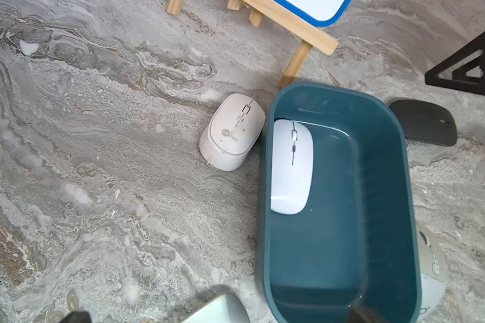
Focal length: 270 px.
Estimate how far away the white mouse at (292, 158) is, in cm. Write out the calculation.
True size ≈ 10.2 cm
Edges: (290, 214), (294, 121)
Apparent size = √((294 - 290)² + (214 - 121)²) = 93 px
Depth = focal length · true size / apparent size = 270 · 10.2 / 93 = 29.6 cm
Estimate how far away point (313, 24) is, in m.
0.288
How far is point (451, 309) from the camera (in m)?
0.332
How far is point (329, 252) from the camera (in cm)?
31.8
